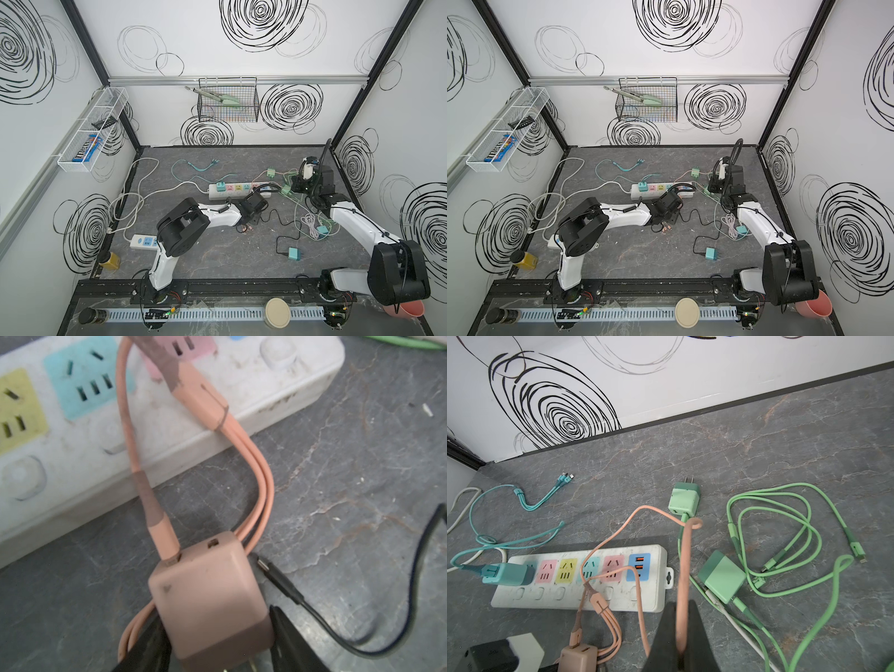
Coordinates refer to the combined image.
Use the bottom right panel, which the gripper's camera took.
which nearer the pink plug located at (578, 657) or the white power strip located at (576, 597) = The pink plug.
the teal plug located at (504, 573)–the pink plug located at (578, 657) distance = 16 centimeters.
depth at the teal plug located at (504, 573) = 28 centimeters.
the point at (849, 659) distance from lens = 17 centimeters.
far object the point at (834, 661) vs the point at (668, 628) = The point at (834, 661).
